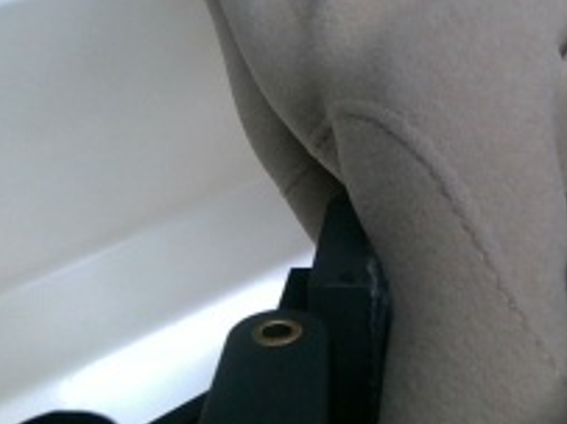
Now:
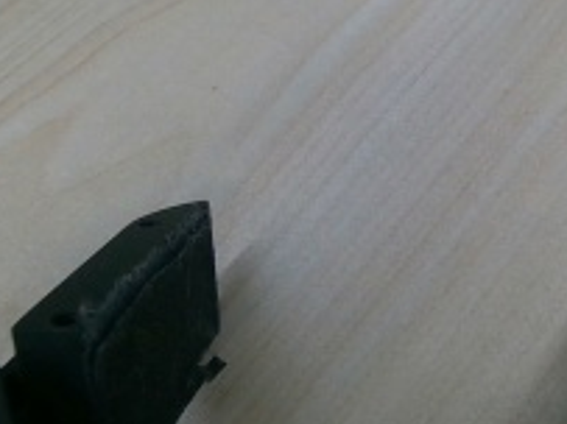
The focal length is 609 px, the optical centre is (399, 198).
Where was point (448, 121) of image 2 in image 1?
out of view
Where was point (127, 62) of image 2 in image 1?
out of view
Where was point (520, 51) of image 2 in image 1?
out of view
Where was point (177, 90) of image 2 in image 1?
out of view
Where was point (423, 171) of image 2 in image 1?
out of view
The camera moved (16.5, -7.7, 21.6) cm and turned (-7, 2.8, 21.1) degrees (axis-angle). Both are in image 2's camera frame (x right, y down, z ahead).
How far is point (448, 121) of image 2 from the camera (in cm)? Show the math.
In image 1: out of view, so can't triangulate
Depth by eye ≈ 11.9 cm
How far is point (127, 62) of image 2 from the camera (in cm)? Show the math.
In image 1: out of view, so can't triangulate
Depth by eye ≈ 12.4 cm
